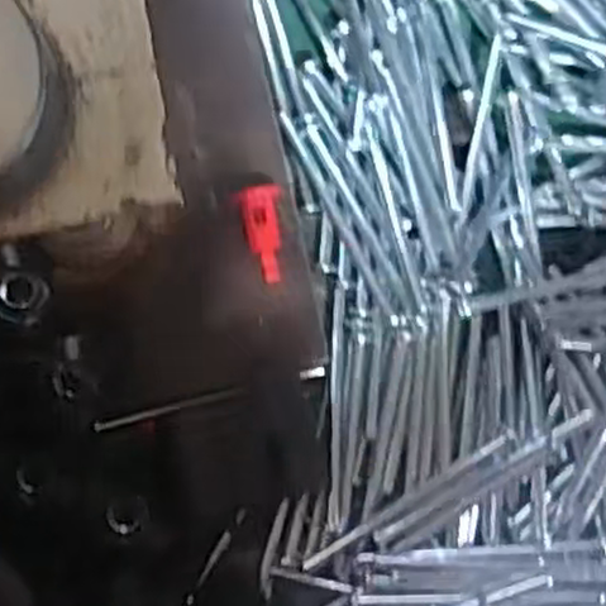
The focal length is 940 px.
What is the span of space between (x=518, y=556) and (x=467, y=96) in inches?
7.48

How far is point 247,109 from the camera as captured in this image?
15.88 inches

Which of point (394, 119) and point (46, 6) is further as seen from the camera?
point (394, 119)

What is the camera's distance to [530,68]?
1.345 ft

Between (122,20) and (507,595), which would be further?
(507,595)

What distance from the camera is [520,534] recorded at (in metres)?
0.39

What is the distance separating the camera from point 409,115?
0.40 meters

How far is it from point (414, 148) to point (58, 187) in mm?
223

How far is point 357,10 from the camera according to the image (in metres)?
0.40

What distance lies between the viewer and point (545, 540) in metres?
0.38

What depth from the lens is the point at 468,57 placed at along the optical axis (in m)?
0.41

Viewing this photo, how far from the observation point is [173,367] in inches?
15.01

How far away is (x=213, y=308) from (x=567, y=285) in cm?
14.7

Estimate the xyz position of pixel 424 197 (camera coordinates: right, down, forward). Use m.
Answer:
(0.049, -0.043, 0.393)

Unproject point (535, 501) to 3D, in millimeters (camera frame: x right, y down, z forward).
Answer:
(95, 81, 387)

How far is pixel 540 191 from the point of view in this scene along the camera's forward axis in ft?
1.36

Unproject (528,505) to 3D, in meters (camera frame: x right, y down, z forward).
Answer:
(0.093, 0.084, 0.391)

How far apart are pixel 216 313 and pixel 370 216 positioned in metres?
0.08

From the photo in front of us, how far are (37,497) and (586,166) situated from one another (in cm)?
26.1

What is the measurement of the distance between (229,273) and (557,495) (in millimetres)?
163
